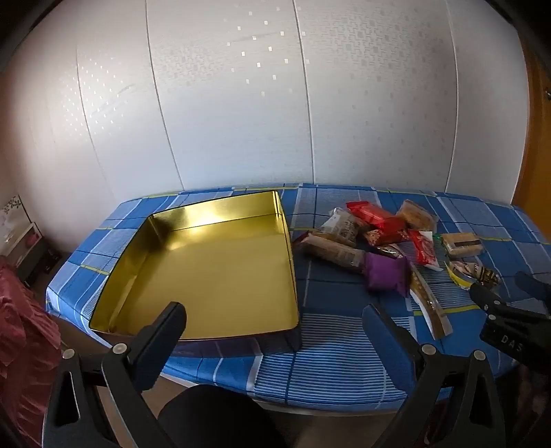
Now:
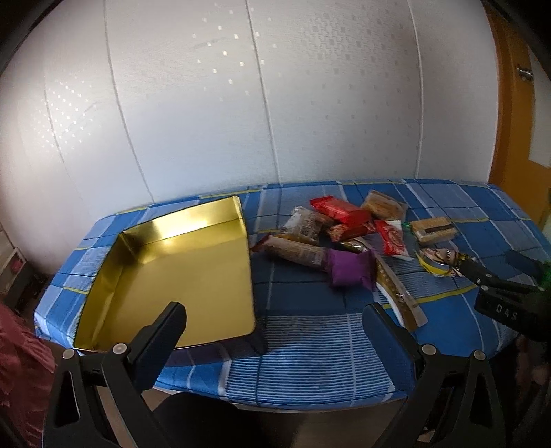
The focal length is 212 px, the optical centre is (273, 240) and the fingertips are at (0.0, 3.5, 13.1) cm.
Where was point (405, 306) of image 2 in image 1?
[435, 315]
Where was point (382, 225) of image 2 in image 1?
[415, 235]
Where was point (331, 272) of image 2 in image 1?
[368, 275]
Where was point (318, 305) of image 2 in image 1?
[354, 306]
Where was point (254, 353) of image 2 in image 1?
[288, 349]
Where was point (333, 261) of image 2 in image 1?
[371, 264]
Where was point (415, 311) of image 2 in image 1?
[443, 320]
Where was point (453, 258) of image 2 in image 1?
[479, 273]
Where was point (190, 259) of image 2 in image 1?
[223, 250]
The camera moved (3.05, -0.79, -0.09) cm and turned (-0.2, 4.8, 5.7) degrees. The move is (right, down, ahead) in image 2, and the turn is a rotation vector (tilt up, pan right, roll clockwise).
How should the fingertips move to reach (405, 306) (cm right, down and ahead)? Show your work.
Match in image 1: (435, 315)
Lens distortion: too large to triangulate
Estimated depth ≈ 19.8 cm
Right of the camera ≈ 15.0 cm
Down from the camera ≈ 7.6 cm
From the fingertips = (right, down, depth) - fingertips = (15.0, 7.6, 19.8) - (0.0, 3.5, 13.1) = (15.0, 4.1, 6.7) cm
Is that point where the fingertips would close? no
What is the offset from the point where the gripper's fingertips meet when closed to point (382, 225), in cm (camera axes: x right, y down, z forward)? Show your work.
Match in image 1: (415, 235)
Lens distortion: too large to triangulate
Estimated depth ≈ 30.5 cm
Right of the camera ≈ 17.3 cm
Down from the camera ≈ -2.3 cm
From the fingertips = (right, down, depth) - fingertips = (17.3, -2.3, 30.5) - (0.0, 3.5, 13.1) = (17.3, -5.8, 17.4) cm
Is that point where the fingertips would close? no
